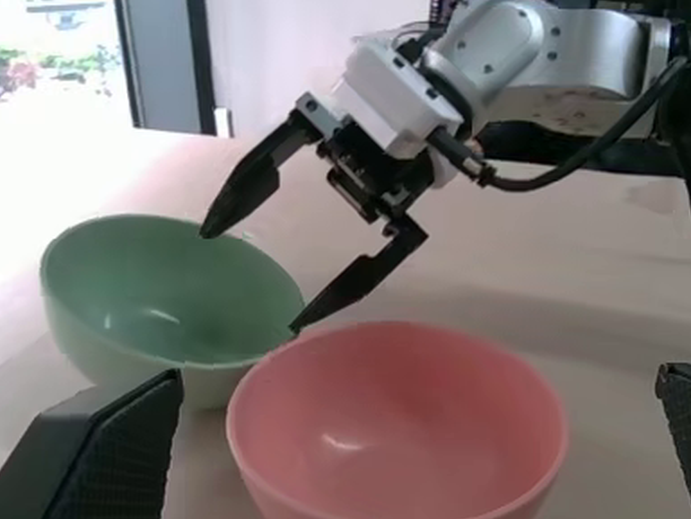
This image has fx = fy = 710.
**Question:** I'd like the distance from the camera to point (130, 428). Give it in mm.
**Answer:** The depth is 81 millimeters.

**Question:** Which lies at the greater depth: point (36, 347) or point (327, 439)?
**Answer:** Point (36, 347) is more distant.

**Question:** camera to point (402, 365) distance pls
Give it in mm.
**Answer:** Point (402, 365) sits about 335 millimeters away.

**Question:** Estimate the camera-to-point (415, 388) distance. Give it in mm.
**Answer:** Approximately 333 millimeters.

